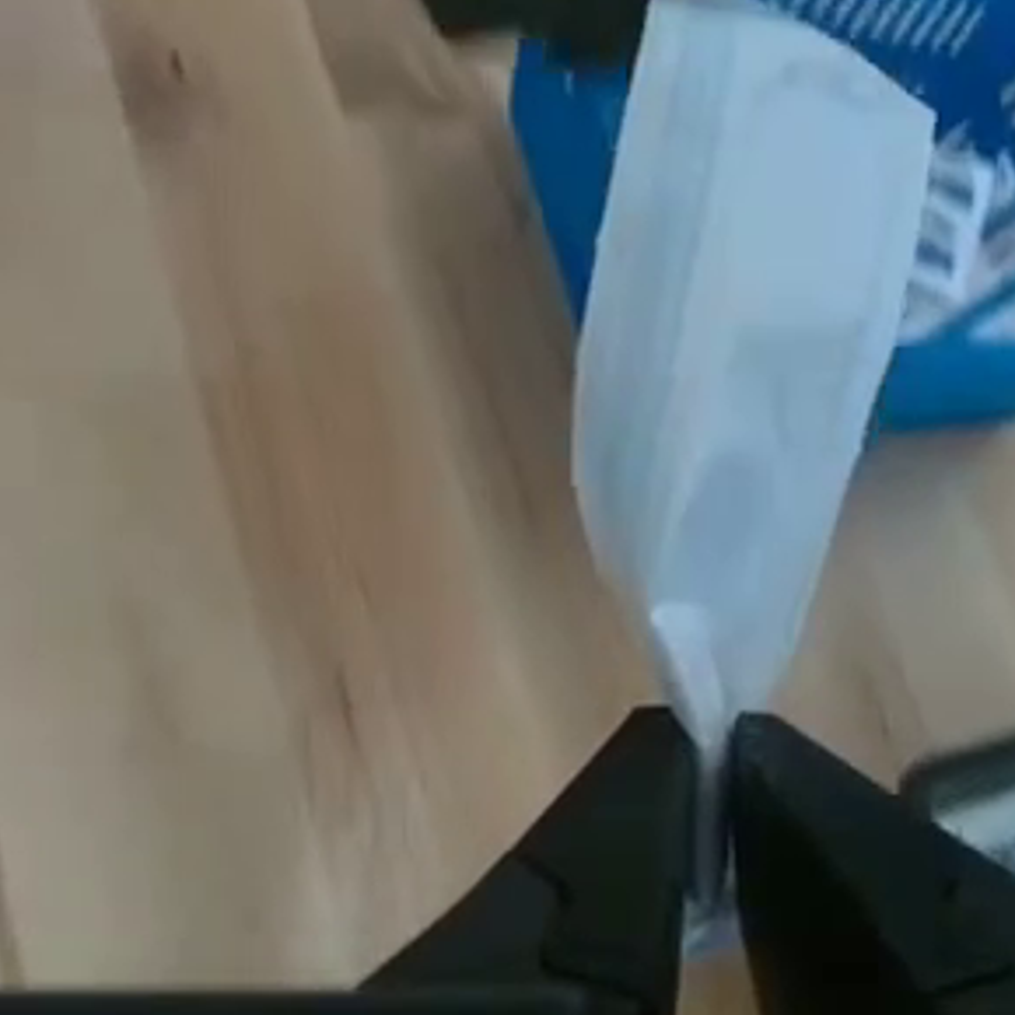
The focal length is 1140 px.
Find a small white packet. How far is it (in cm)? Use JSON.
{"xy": [775, 159], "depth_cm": 10.5}
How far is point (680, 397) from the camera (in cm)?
10.5
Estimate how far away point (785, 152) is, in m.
0.105
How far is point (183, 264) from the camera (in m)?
0.203
